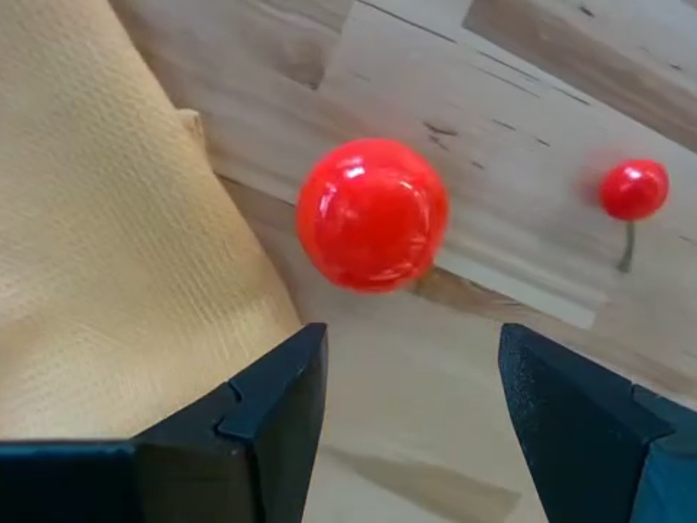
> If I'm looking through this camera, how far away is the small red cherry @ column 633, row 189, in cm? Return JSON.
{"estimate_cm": 17.9}
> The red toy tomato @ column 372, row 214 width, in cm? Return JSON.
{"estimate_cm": 5.0}
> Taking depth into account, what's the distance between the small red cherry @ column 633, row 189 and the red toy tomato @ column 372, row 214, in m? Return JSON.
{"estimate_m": 0.104}
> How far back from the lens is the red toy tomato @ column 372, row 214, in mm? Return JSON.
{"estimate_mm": 153}
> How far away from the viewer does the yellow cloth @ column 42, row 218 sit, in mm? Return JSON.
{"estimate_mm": 169}
